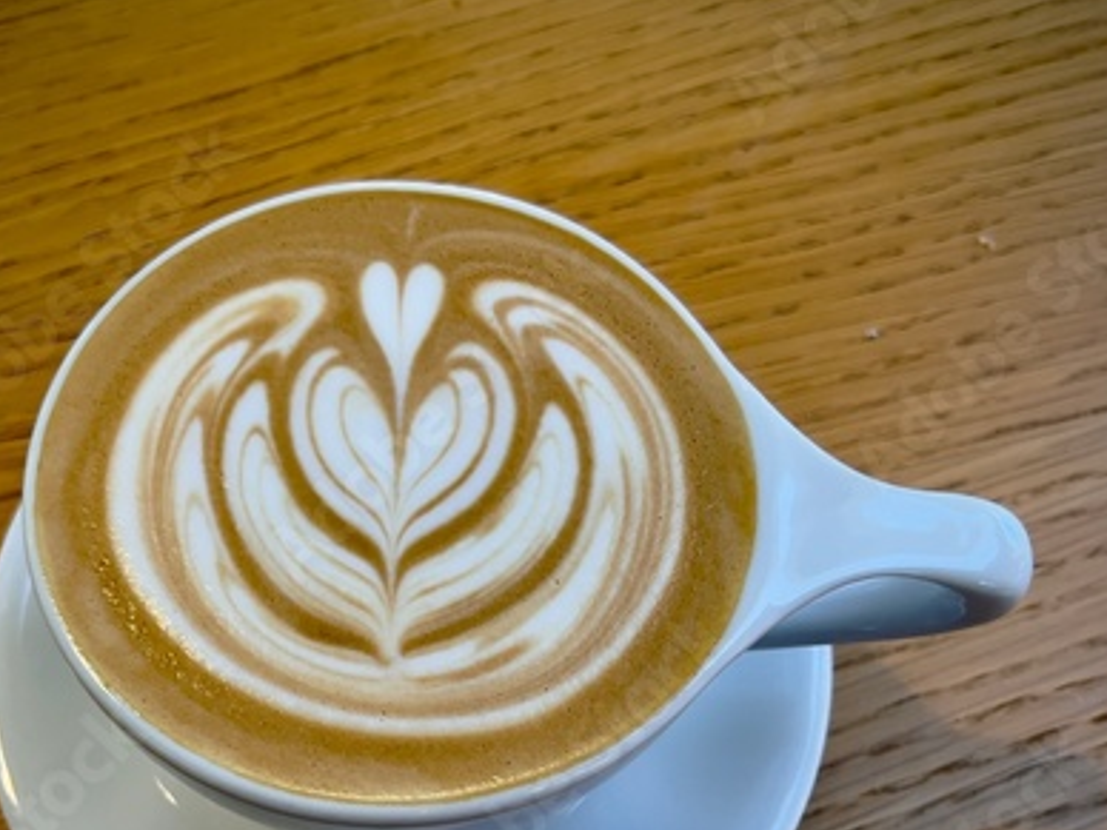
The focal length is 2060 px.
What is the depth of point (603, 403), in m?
0.309
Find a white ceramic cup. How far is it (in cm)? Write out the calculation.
Pixel: (786, 586)
Edge pixels: (92, 688), (1017, 526)
Apparent size = sqrt((1017 - 92)^2 + (688 - 526)^2) = 939 px
Actual size ≈ 13.5 cm
Depth = focal length * actual size / apparent size = 2060 * 13.5 / 939 = 29.6 cm
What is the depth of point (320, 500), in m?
0.302
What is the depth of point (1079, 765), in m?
0.347
